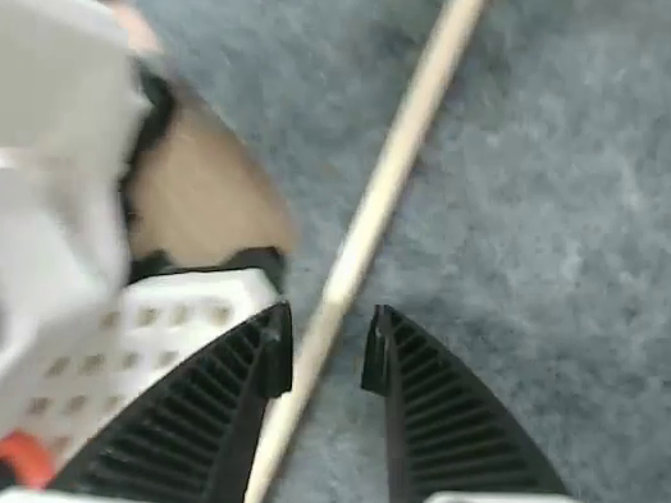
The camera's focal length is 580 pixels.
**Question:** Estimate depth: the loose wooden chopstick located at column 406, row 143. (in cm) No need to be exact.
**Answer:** roughly 12 centimetres

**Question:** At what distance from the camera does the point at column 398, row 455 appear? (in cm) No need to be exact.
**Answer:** roughly 9 centimetres

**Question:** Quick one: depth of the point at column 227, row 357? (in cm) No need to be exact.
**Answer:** roughly 11 centimetres

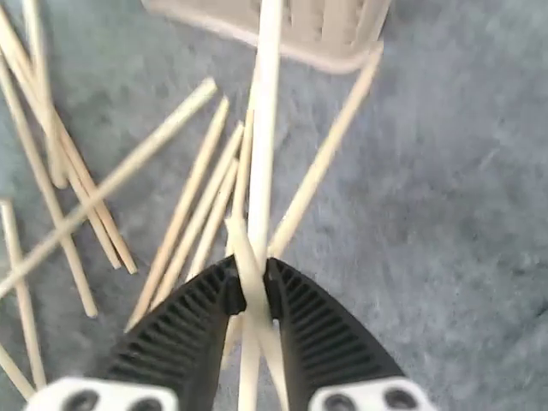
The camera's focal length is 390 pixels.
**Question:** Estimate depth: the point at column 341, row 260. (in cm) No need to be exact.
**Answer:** roughly 22 centimetres

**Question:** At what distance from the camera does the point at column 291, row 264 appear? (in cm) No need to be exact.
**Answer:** roughly 22 centimetres

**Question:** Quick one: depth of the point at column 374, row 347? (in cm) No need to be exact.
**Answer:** roughly 9 centimetres

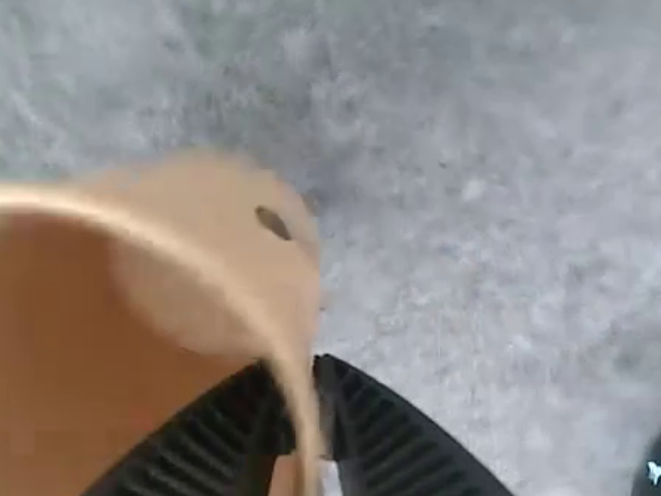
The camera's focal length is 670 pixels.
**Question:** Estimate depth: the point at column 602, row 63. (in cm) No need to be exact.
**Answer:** roughly 18 centimetres

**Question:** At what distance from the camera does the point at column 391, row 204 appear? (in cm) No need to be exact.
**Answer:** roughly 20 centimetres

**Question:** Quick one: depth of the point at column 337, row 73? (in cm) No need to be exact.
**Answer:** roughly 19 centimetres

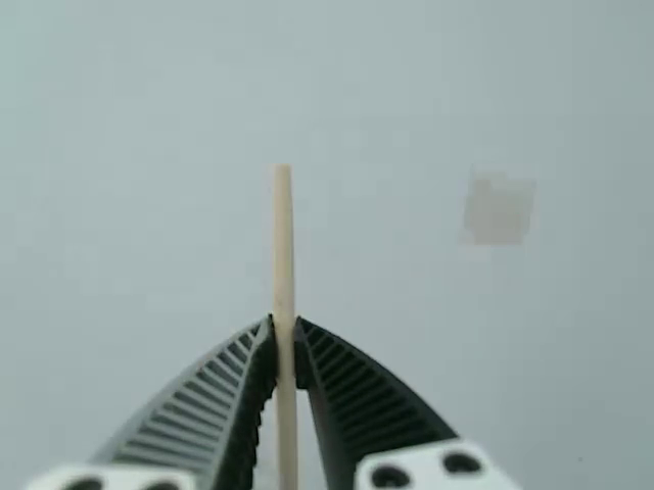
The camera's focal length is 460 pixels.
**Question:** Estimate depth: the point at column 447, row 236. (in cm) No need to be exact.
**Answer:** roughly 37 centimetres

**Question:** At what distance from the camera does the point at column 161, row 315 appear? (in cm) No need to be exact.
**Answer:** roughly 36 centimetres

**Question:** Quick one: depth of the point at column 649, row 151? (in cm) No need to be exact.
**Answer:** roughly 36 centimetres

